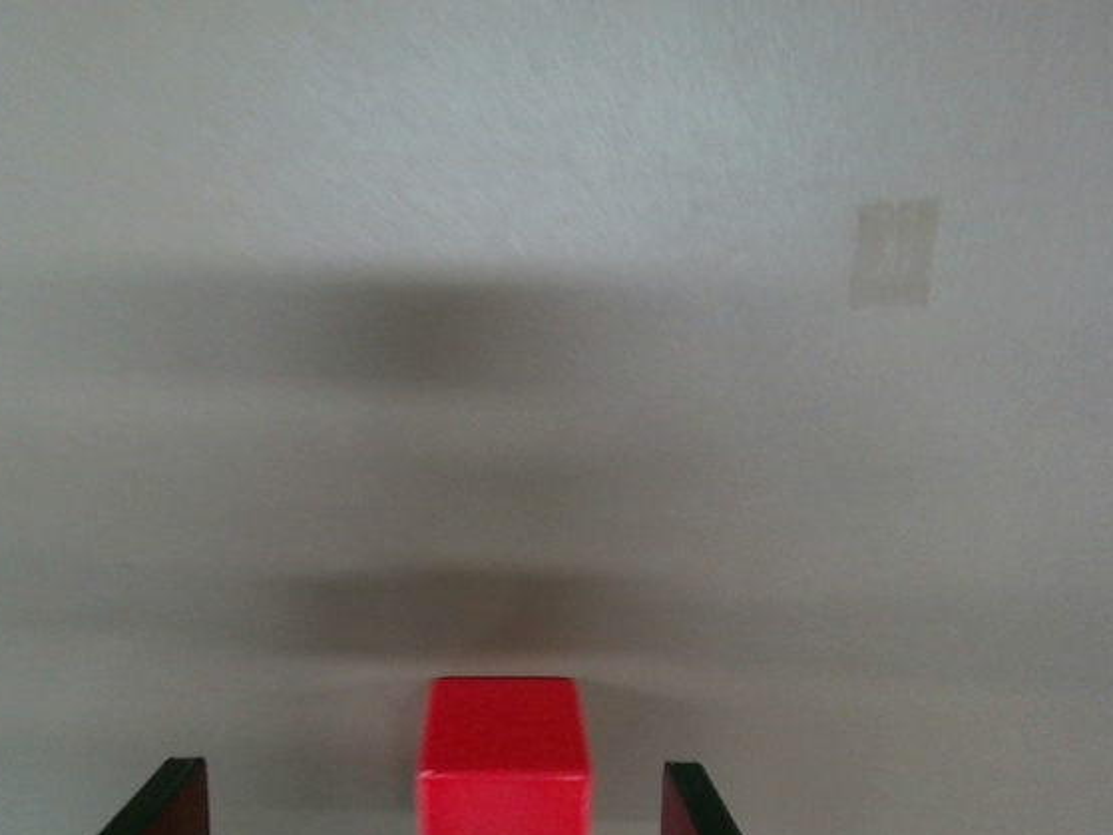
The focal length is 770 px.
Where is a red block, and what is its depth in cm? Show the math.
Position in the image: (504, 766)
Edges: (417, 790), (590, 790)
Size in pixels = 590 − 417 = 173 px
True size ≈ 4.8 cm
Distance from the camera = focal length × true size ÷ size in pixels = 770 × 4.8 ÷ 173 = 21.4 cm
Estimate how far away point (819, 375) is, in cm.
22.6
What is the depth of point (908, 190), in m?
0.21
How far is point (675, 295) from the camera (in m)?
0.22
